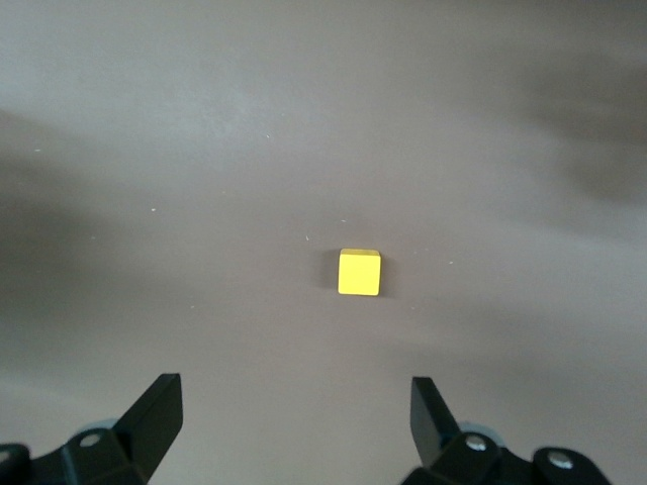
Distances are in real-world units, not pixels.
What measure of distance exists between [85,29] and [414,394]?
619 millimetres

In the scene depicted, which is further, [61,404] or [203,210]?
[61,404]

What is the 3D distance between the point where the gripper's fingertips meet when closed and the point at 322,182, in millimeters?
378

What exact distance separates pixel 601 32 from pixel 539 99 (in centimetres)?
9.7

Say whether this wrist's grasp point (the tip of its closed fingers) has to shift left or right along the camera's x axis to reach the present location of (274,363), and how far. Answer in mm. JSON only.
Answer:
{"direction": "left", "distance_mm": 63}

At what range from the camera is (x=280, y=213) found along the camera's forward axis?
0.53m

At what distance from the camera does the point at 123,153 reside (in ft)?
1.76

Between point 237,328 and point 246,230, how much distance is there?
141mm

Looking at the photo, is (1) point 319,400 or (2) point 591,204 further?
(1) point 319,400

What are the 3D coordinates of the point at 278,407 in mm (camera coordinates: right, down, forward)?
(-69, 238, 566)

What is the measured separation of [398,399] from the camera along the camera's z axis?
1.788ft

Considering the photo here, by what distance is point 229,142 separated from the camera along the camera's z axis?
519mm

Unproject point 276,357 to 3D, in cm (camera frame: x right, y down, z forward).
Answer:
(-7.0, 16.1, 55.5)

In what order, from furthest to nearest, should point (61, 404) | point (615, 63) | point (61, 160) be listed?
point (61, 404) > point (61, 160) > point (615, 63)

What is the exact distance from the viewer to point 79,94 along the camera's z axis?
20.90 inches

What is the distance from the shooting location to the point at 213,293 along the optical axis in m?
0.55

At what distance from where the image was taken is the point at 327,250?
52.7cm

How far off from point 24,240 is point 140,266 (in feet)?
0.60

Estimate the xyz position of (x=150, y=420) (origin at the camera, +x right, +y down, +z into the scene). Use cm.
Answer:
(-5.5, 5.6, 12.2)

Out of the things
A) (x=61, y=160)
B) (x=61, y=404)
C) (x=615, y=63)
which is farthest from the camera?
(x=61, y=404)

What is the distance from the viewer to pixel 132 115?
52.7 cm

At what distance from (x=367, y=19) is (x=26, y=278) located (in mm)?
605

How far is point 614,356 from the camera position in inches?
19.88

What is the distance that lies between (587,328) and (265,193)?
458 mm

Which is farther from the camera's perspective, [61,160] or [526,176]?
[61,160]

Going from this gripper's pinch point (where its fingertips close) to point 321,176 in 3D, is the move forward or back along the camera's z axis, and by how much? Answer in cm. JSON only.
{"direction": "forward", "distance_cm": 34.9}

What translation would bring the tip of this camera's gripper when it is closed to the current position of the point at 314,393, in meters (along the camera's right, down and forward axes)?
(-0.005, 0.154, 0.393)
